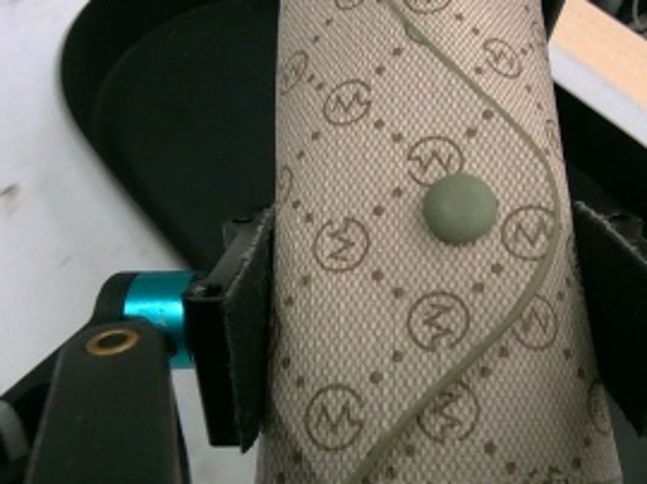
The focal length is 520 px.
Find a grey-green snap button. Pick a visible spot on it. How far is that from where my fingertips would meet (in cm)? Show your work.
Where the fingertips would meet: at (426, 300), depth: about 11.2 cm
Grey-green snap button: at (458, 212), depth: about 8.5 cm
Forward = object depth - fingertip depth = 8.5 - 11.2 = -2.7 cm
Right of the fingertips: about 0.3 cm
Down from the fingertips: about -1.6 cm
Straight-line distance = sqrt(forward^2 + right^2 + down^2) = sqrt((-2.7)^2 + 0.3^2 + (-1.6)^2) = 3.2 cm
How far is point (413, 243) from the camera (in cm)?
8.7
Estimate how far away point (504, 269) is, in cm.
8.5
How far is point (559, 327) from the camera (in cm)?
8.6
